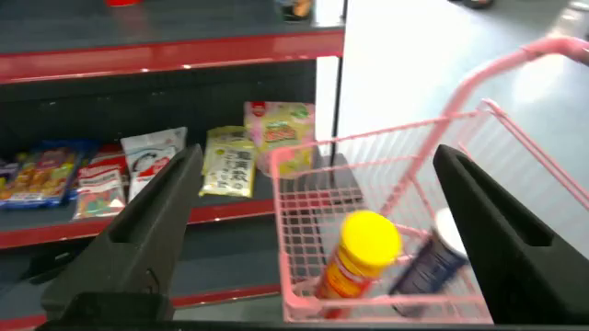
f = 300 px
Input: Compute the depth of the surface at (57, 168) in camera coordinates.
Output: It's roughly 81 cm from the lens.
Input: Compute the depth of the surface at (49, 225) in camera coordinates.
Output: It's roughly 73 cm from the lens.
Input: Compute the depth of the surface at (479, 32) in camera coordinates.
Output: It's roughly 257 cm from the lens.
Input: Compute the depth of the surface at (192, 19) in camera coordinates.
Output: It's roughly 51 cm from the lens.
Input: Compute the depth of the surface at (373, 54) in camera coordinates.
Output: It's roughly 229 cm from the lens.
Input: Compute the depth of the surface at (388, 56) in camera coordinates.
Output: It's roughly 229 cm from the lens.
Input: What distance separates the surface at (290, 51) from the camera?
Output: Roughly 47 cm.
